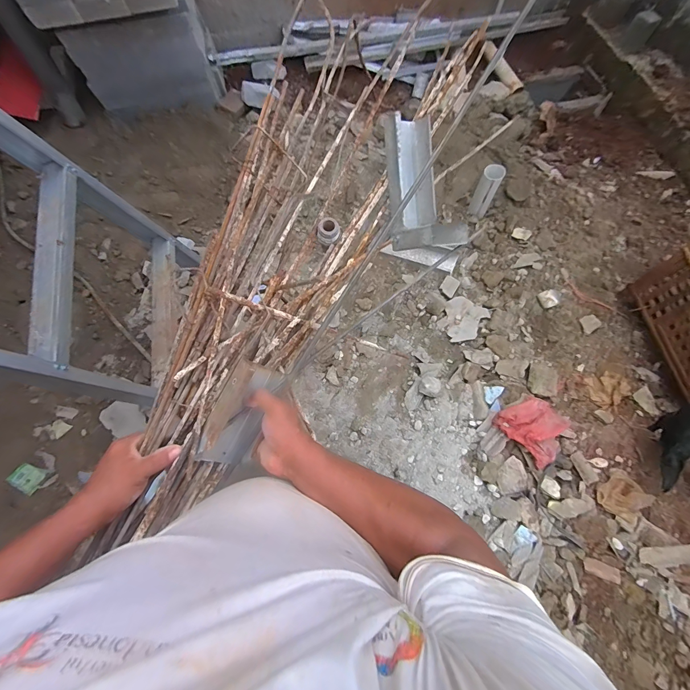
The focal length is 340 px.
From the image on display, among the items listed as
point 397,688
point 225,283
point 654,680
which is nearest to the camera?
point 397,688

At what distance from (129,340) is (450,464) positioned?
58.09 inches

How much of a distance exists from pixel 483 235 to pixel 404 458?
3.673 ft

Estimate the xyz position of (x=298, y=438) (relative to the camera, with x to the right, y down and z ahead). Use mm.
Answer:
(-59, 119, 432)

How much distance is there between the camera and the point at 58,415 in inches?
57.52

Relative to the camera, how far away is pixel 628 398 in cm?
145.4

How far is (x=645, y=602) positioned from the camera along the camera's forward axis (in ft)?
3.98

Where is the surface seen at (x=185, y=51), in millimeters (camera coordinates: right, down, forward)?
(-790, -1452, 1683)

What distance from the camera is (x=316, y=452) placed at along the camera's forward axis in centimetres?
42.6

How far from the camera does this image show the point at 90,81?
1.76 m

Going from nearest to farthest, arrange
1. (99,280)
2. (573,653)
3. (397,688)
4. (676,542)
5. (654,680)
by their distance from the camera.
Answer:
(397,688), (573,653), (654,680), (676,542), (99,280)

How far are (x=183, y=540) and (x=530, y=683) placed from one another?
0.25 m

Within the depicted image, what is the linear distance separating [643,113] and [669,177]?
45.8 cm

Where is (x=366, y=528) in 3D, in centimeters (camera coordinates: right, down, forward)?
(2.4, 20.2, 37.6)

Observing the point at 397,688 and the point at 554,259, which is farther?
the point at 554,259

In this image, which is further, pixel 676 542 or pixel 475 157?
pixel 475 157

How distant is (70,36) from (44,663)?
2.35 m

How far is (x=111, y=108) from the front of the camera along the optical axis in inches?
73.52

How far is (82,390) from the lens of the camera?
1.50m

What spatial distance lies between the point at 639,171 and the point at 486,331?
141.7cm

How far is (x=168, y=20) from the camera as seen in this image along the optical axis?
1551 millimetres

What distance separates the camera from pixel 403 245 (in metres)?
0.57

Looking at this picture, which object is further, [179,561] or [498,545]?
[498,545]
